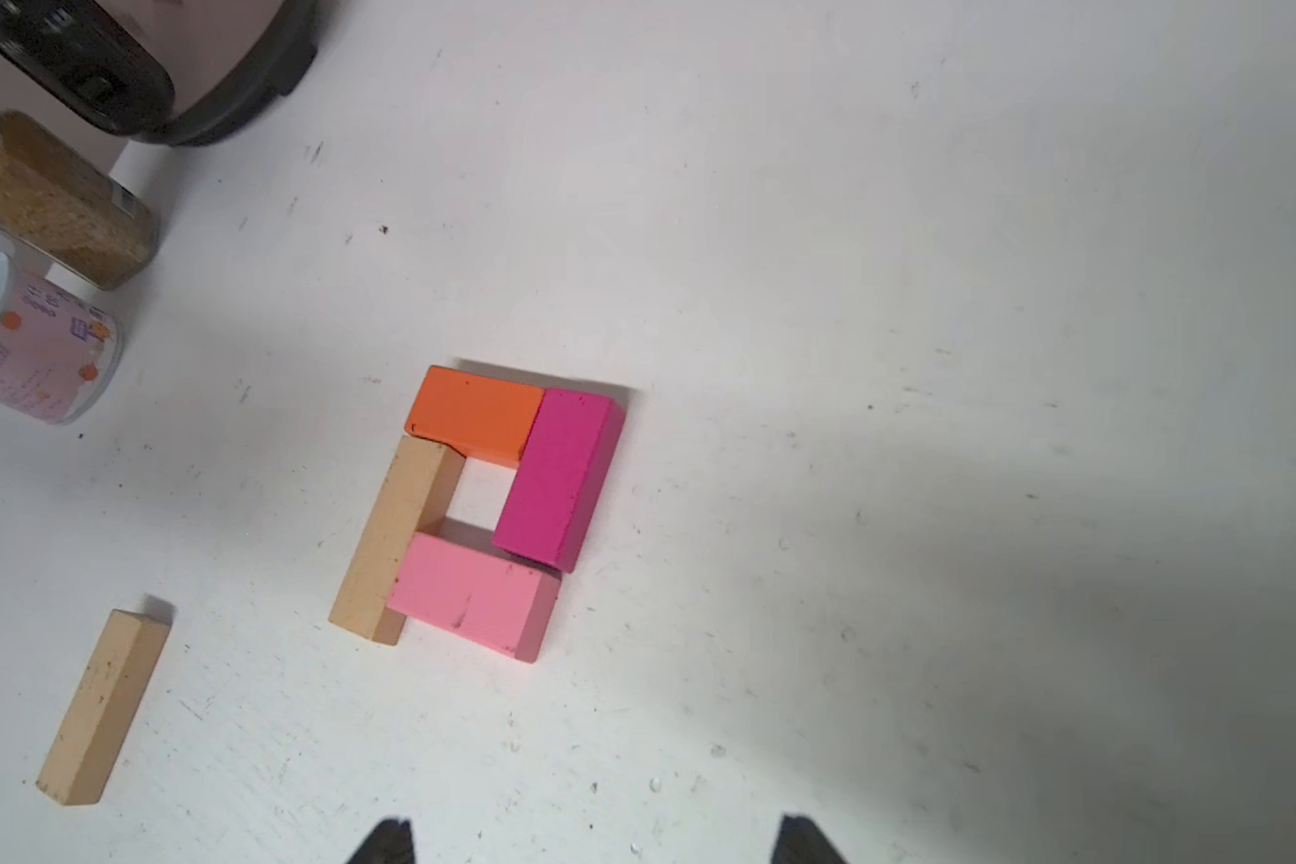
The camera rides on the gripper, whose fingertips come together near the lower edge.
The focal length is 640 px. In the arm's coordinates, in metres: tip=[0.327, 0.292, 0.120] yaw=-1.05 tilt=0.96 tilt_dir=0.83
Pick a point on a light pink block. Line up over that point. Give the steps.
Light pink block: at (479, 596)
Where the gripper would land: (741, 827)
Error right in the image ≈ -0.082 m
Error up in the image ≈ 0.066 m
Image right, in the arm's axes = (cos(yaw), sin(yaw)) = (cos(-1.05), sin(-1.05)) = (0.498, -0.867)
Image up, in the arm's axes = (-sin(yaw), cos(yaw)) = (0.867, 0.498)
Move = error right × image right + error up × image up = -0.082 × (0.498, -0.867) + 0.066 × (0.867, 0.498) = (0.016, 0.104) m
New position = tip + move = (0.327, 0.292) + (0.016, 0.104) = (0.343, 0.396) m
Length of the move = √(0.016² + 0.104²) = 0.105 m
Already lined up (within 0.02 m)? 0.105 ≥ 0.02, so no
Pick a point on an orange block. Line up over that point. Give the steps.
Orange block: at (473, 413)
Where the gripper would land: (741, 827)
Error right in the image ≈ -0.089 m
Error up in the image ≈ 0.135 m
Image right, in the arm's axes = (cos(yaw), sin(yaw)) = (cos(-1.05), sin(-1.05)) = (0.498, -0.867)
Image up, in the arm's axes = (-sin(yaw), cos(yaw)) = (0.867, 0.498)
Move = error right × image right + error up × image up = -0.089 × (0.498, -0.867) + 0.135 × (0.867, 0.498) = (0.073, 0.144) m
New position = tip + move = (0.327, 0.292) + (0.073, 0.144) = (0.400, 0.436) m
Length of the move = √(0.073² + 0.144²) = 0.161 m
Already lined up (within 0.02 m)? 0.161 ≥ 0.02, so no
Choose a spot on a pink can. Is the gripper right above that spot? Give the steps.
Pink can: at (22, 342)
Where the gripper would land: (741, 827)
Error right in the image ≈ -0.366 m
Error up in the image ≈ 0.217 m
Image right, in the arm's axes = (cos(yaw), sin(yaw)) = (cos(-1.05), sin(-1.05)) = (0.498, -0.867)
Image up, in the arm's axes = (-sin(yaw), cos(yaw)) = (0.867, 0.498)
Move = error right × image right + error up × image up = -0.366 × (0.498, -0.867) + 0.217 × (0.867, 0.498) = (0.006, 0.425) m
New position = tip + move = (0.327, 0.292) + (0.006, 0.425) = (0.333, 0.717) m
Length of the move = √(0.006² + 0.425²) = 0.425 m
Lined up (within 0.02 m)? 0.425 ≥ 0.02, so no
